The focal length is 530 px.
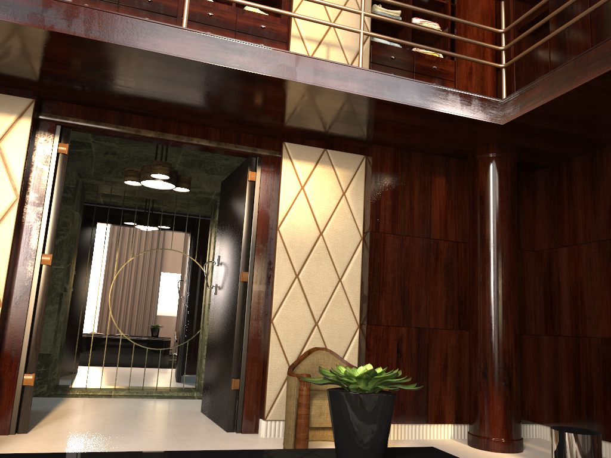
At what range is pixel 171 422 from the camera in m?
3.49

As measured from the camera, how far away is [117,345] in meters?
4.75

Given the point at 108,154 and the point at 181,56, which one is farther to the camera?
the point at 108,154

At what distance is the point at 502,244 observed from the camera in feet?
11.1

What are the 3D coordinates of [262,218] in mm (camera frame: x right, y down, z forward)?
(-287, -69, 3511)

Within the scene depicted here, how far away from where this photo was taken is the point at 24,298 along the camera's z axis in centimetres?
299

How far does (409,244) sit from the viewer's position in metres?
3.58

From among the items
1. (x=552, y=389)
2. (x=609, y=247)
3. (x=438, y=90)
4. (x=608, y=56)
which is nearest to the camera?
(x=608, y=56)

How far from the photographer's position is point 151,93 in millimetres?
3018

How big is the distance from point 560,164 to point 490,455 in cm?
205

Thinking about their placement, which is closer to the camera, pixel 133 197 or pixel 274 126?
pixel 274 126

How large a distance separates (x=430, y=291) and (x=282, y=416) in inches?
50.1

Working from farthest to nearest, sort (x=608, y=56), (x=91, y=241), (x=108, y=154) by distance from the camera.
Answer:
1. (x=91, y=241)
2. (x=108, y=154)
3. (x=608, y=56)

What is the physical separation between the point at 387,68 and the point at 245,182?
4.54 feet

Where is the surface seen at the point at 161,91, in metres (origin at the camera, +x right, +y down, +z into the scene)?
(-0.81, -0.78, 2.99)

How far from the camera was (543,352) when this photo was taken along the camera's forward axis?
3.72 m

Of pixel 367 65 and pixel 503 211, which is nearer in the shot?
pixel 503 211

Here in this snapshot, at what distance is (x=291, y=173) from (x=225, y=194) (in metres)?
0.80

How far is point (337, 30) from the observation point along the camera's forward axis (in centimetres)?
377

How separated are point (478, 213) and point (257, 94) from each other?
1.63 m

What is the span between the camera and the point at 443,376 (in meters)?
3.50

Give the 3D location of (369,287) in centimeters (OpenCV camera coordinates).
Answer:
(41, 38, 343)

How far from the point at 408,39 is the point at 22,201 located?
9.73 feet
